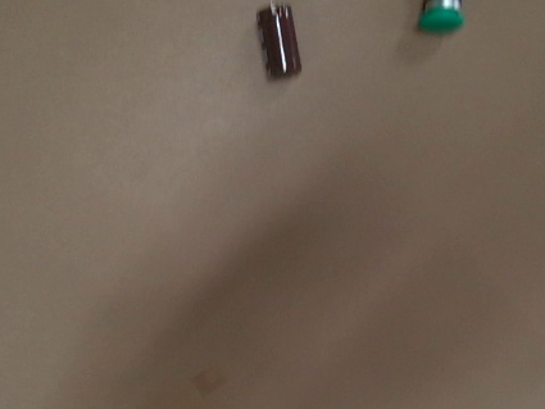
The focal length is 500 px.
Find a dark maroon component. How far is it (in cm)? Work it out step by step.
Position in the image: (276, 25)
Edge pixels: (272, 4), (285, 76)
Apparent span = √((285 - 272)² + (76 - 4)²) = 73 px
Actual span ≈ 5.6 cm
Distance = focal length × actual span / apparent span = 500 × 5.6 / 73 = 38.4 cm
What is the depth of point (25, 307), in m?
0.46
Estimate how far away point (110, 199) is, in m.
0.44
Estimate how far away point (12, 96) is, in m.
0.41
